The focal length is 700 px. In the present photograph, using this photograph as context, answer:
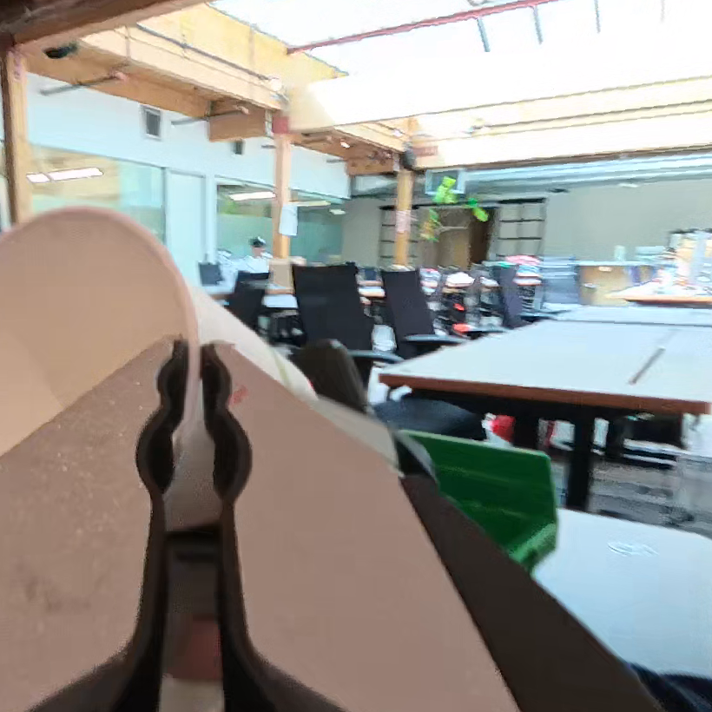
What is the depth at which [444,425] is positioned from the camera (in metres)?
2.469

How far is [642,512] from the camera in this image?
10.348 feet

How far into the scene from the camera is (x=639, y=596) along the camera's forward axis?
592 millimetres

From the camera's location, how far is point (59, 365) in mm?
166

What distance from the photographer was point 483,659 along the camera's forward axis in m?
0.074

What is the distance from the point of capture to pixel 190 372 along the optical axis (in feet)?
0.425

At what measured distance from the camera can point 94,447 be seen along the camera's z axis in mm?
94

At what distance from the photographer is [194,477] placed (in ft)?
0.480
